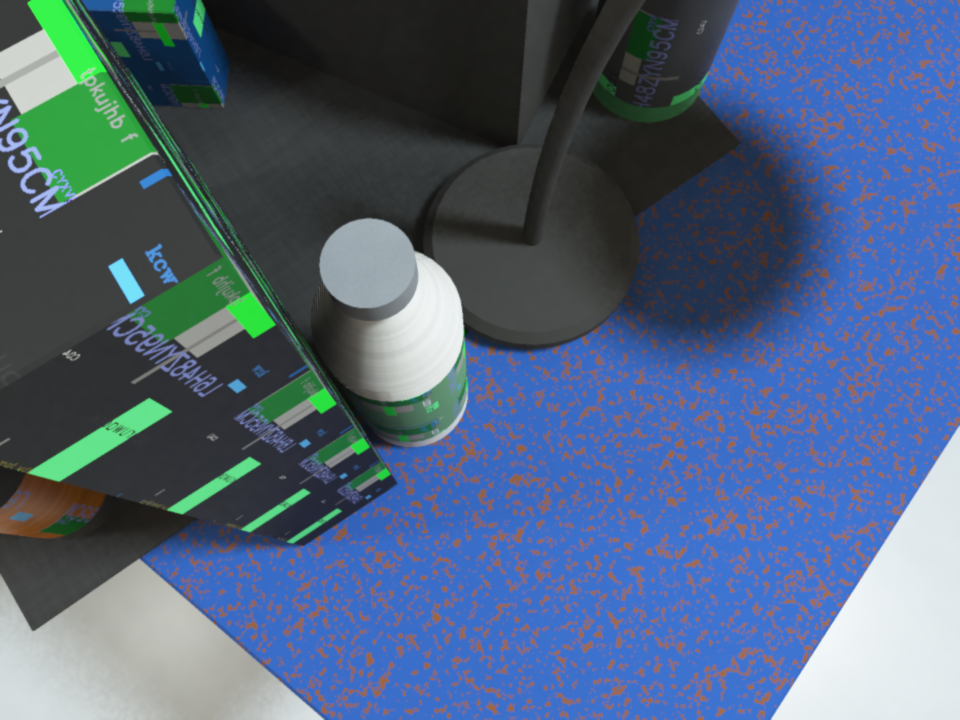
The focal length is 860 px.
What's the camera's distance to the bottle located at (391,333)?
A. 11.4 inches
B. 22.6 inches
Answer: A. 11.4 inches
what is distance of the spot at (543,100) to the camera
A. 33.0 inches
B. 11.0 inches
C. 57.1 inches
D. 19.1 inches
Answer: D. 19.1 inches
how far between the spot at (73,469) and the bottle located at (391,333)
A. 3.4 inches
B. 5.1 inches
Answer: B. 5.1 inches
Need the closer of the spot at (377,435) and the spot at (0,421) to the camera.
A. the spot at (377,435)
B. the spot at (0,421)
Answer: B. the spot at (0,421)
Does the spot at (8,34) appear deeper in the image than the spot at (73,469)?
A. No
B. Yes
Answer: A. No
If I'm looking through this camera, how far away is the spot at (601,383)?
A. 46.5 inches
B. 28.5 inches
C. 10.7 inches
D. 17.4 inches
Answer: D. 17.4 inches
